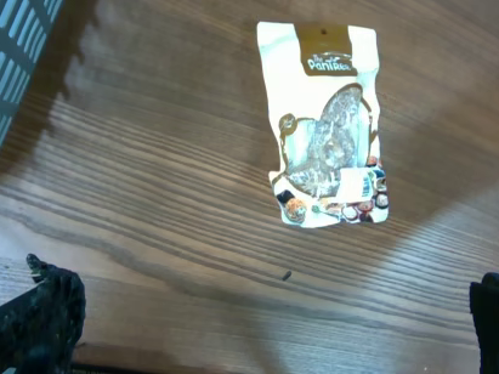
the packet at (318, 57) depth along approach from fingertips (millimetres): 361
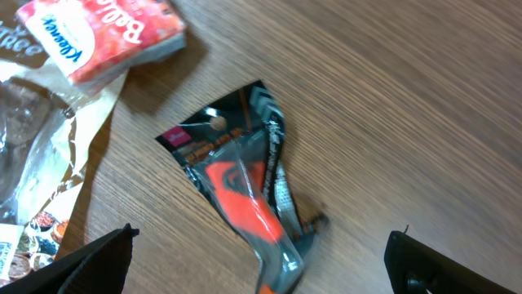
the packet at (223, 144) depth along approach from fingertips (millimetres): 80
